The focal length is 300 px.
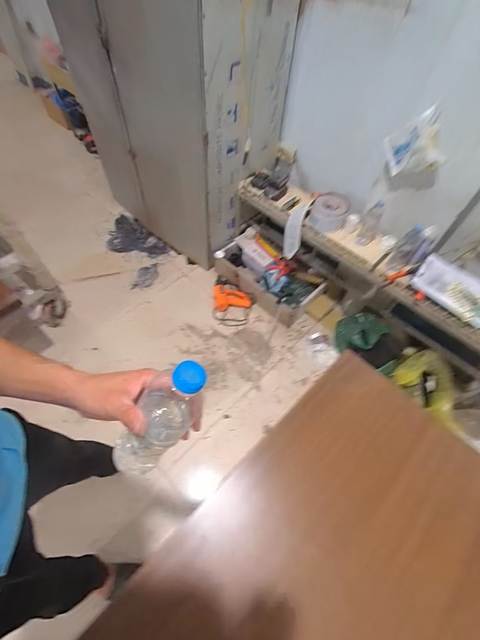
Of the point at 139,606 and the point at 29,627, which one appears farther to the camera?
the point at 29,627

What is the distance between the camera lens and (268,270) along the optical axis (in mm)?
1737

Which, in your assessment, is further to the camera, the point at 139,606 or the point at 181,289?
the point at 181,289

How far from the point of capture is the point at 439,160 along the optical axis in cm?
108.3

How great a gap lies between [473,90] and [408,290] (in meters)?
0.707

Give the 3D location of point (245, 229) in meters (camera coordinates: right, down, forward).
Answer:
(0.033, -0.550, 1.794)

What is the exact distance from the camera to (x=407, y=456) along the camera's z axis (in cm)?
57.9

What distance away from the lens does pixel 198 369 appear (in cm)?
29.1

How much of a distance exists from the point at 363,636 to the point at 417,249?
4.104ft

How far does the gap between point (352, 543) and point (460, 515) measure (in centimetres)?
20.4

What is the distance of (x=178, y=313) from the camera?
1687 mm

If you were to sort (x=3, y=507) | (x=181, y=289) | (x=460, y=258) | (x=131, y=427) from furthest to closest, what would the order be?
(x=181, y=289)
(x=460, y=258)
(x=3, y=507)
(x=131, y=427)

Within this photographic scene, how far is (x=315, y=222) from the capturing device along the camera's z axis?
53.77 inches

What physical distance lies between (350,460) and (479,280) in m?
1.157

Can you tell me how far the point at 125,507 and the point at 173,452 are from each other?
26.4cm

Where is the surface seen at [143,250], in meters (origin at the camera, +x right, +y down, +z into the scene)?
(-0.612, -0.441, 1.868)

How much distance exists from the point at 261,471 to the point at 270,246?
145.8cm

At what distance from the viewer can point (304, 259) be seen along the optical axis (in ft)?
5.683

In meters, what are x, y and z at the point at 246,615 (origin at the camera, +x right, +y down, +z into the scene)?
(0.009, 0.427, 0.427)

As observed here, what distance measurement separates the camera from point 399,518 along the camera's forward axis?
20.26 inches

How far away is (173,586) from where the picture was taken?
17.74 inches

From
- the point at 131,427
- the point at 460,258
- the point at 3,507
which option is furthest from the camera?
the point at 460,258
